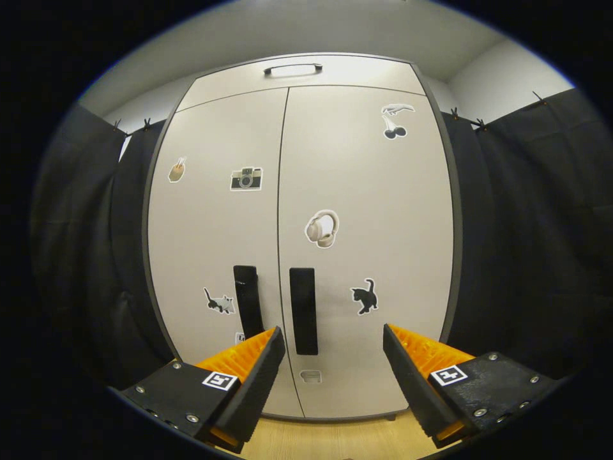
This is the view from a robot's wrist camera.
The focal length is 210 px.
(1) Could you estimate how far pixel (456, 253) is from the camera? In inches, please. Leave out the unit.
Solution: 10.1
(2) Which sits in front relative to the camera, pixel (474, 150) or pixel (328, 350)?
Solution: pixel (328, 350)
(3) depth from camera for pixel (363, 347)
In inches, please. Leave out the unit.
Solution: 10.8
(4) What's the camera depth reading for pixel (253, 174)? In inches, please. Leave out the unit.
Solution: 11.4
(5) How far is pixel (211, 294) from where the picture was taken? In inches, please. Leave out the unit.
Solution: 11.5
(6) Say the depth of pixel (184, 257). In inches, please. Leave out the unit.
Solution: 11.6
